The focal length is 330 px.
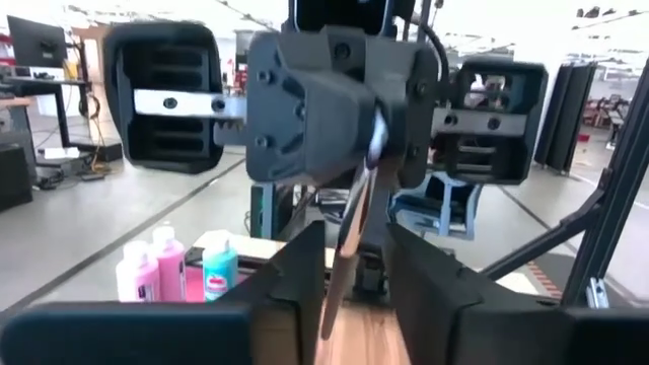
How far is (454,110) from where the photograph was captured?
14.8cm

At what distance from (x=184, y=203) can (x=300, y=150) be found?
3.45m

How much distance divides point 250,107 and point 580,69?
602.1 cm

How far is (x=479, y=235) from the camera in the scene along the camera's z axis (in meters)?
2.92

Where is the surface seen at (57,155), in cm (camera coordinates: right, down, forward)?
(-304.9, -33.4, 367.6)

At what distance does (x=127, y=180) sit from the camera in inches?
147.13

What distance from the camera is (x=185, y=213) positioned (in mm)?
3026

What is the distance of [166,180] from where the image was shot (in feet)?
12.59

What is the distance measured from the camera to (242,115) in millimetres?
142

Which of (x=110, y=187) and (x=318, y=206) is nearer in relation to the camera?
(x=318, y=206)

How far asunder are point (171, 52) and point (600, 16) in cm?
655.0

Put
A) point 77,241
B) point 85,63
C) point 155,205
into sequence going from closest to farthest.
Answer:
point 77,241 → point 155,205 → point 85,63

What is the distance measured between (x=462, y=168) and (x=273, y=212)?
183.1 centimetres

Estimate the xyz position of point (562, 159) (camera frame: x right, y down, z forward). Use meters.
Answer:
(3.564, -0.384, 4.910)

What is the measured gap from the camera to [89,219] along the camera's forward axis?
277.7 centimetres

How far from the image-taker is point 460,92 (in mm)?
152

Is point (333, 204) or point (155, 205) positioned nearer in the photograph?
point (333, 204)

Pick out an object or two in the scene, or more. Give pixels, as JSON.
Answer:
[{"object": "thin brush", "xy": [346, 248]}]
